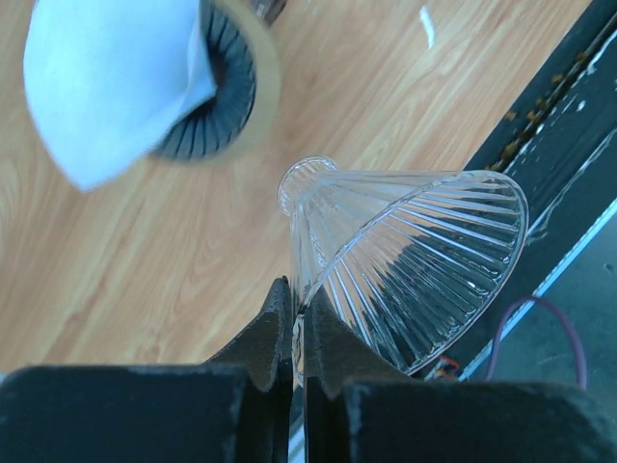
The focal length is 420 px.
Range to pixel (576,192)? 428 mm
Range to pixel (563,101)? 402 mm
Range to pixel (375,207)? 115 mm
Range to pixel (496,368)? 493 mm
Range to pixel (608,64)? 393 mm
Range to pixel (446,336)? 170 mm
